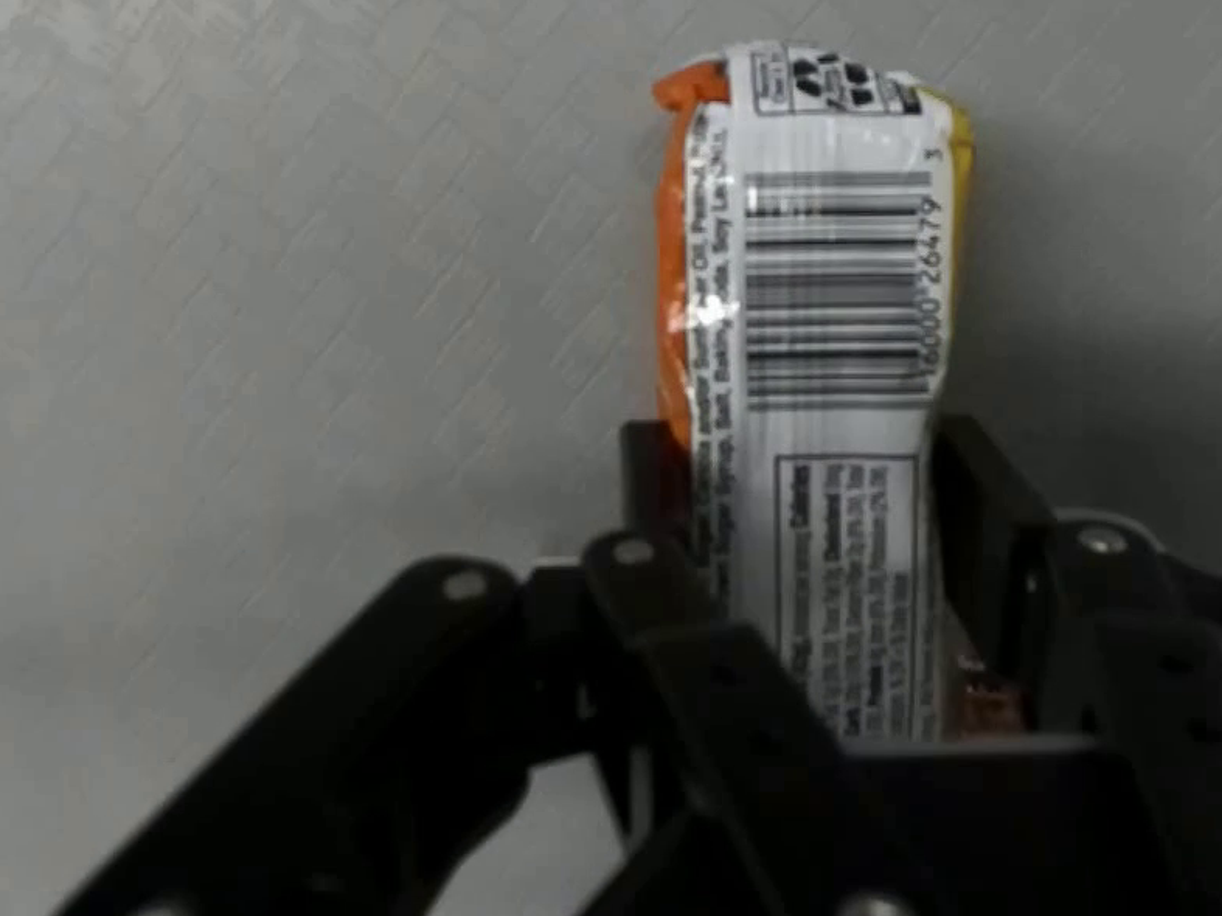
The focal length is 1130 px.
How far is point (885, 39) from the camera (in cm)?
19.5
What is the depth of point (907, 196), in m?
0.151
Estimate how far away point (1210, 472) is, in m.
0.209
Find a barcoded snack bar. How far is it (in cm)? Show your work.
Position in the image: (815, 174)
Edge pixels: (659, 395), (938, 395)
Span in pixels = 938 - 659 = 279 px
Actual span: about 3.9 cm
Depth = focal length * actual span / span in pixels = 1130 * 3.9 / 279 = 15.8 cm
